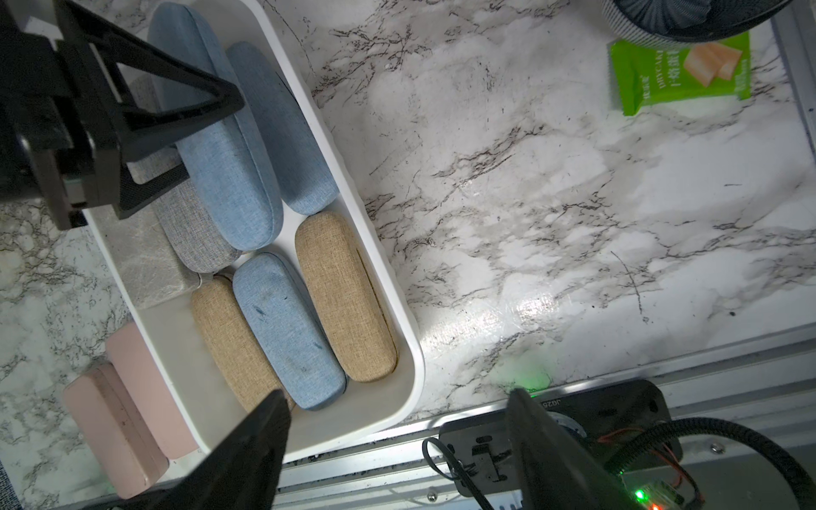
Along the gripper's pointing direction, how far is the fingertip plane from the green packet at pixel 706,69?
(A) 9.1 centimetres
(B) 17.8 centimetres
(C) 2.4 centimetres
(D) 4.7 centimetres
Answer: (B) 17.8 centimetres
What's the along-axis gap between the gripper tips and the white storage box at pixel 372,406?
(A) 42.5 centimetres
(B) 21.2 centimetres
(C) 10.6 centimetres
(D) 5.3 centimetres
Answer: (C) 10.6 centimetres
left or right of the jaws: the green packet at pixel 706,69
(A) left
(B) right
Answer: (B) right
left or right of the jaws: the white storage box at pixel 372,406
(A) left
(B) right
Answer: (A) left
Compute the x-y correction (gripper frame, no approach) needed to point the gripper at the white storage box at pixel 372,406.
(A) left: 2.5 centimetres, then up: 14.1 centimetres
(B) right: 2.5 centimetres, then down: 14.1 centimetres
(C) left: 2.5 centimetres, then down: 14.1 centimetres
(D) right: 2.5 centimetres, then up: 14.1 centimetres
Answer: (C) left: 2.5 centimetres, then down: 14.1 centimetres
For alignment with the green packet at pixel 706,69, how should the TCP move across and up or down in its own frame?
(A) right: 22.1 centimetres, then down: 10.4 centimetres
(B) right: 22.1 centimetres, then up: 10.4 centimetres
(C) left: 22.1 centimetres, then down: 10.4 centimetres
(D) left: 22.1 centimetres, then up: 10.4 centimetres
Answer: (B) right: 22.1 centimetres, then up: 10.4 centimetres
